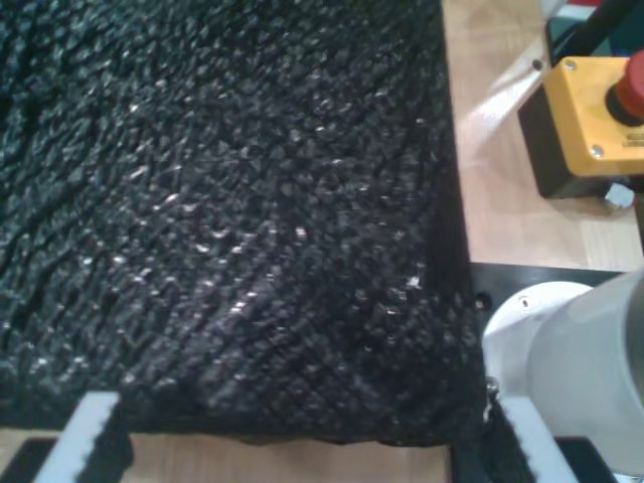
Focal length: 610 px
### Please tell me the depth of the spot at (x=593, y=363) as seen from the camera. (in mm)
The depth is 269 mm.

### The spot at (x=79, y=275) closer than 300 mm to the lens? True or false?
True

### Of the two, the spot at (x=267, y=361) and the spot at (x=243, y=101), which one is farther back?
Looks like the spot at (x=243, y=101).

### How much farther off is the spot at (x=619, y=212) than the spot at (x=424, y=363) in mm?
Close to 167 mm.

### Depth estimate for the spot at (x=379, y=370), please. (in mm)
238 mm or so.

